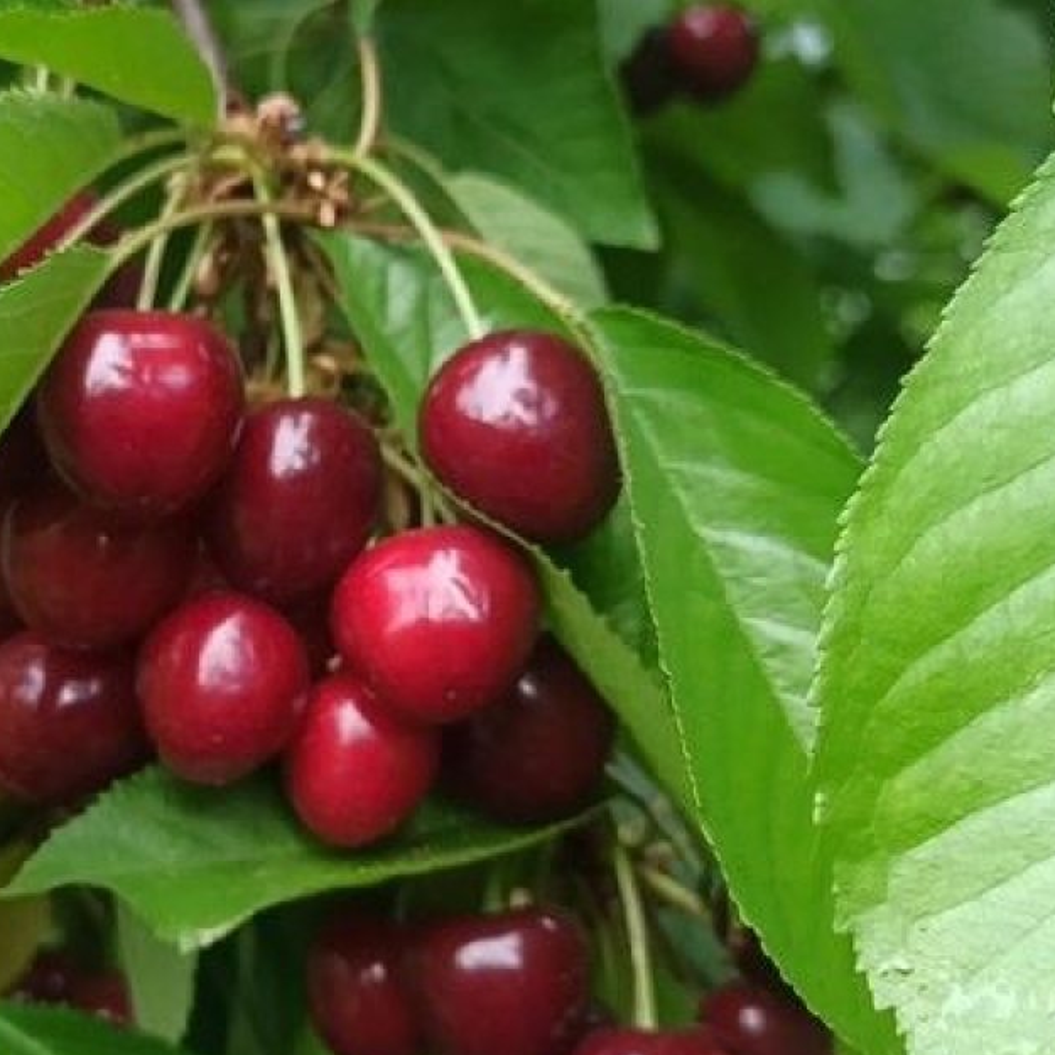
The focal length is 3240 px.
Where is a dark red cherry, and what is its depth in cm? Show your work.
Pixel: (524, 434)
Edge pixels: (459, 348), (589, 527)
Size in the image = sqrt((589 - 459)^2 + (527 - 348)^2) = 221 px
Physical size: about 2.4 cm
Depth = focal length * physical size / size in the image = 3240 * 2.4 / 221 = 35.2 cm
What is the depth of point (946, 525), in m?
0.301
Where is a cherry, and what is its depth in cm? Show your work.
Pixel: (140, 411)
Edge pixels: (110, 507), (173, 313)
Size in the image = sqrt((173 - 110)^2 + (507 - 313)^2) = 204 px
Physical size: about 2.2 cm
Depth = focal length * physical size / size in the image = 3240 * 2.2 / 204 = 34.9 cm
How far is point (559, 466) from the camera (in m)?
0.353
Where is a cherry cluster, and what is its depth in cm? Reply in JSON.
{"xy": [564, 1050], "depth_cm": 37.4}
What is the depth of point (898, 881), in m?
0.291
